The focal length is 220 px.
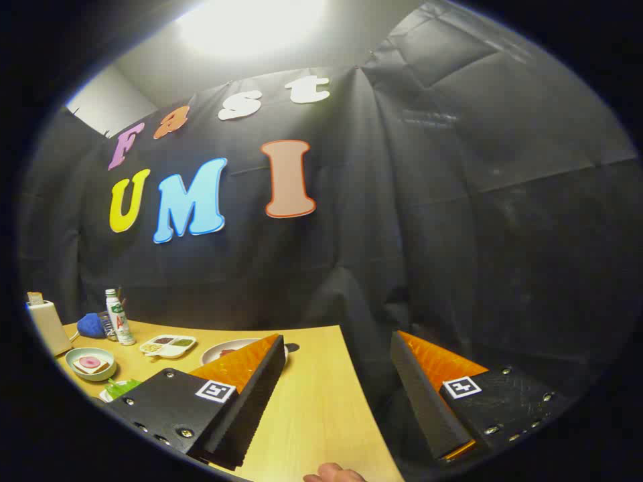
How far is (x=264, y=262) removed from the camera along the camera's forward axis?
2.203 ft

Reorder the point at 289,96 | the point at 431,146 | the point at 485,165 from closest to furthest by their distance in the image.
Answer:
1. the point at 485,165
2. the point at 431,146
3. the point at 289,96

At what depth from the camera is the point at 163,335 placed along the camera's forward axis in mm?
497

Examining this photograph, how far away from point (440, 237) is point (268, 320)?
614mm

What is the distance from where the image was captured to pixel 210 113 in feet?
2.447

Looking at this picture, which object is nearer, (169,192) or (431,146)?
(431,146)

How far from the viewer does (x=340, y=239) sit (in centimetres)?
68.3

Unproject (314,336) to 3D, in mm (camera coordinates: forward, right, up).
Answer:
(555, -24, -302)

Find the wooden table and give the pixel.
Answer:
[316,408]

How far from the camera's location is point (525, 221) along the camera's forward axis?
0.388 metres

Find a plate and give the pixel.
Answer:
(224, 349)

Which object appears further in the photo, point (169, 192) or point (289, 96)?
point (289, 96)

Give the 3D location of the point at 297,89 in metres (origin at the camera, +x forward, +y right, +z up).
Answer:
(0.755, -0.128, 0.786)

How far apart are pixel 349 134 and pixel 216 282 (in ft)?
2.469

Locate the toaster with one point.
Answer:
(49,326)

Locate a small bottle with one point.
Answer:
(119,317)

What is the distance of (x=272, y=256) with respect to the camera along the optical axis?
2.208 ft

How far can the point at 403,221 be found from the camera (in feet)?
2.122

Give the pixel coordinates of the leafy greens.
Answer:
[121,389]

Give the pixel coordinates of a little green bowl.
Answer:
[92,363]

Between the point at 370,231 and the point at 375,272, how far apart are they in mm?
143

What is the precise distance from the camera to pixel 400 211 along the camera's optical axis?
2.146 feet

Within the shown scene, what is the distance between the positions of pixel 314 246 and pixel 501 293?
0.587 meters
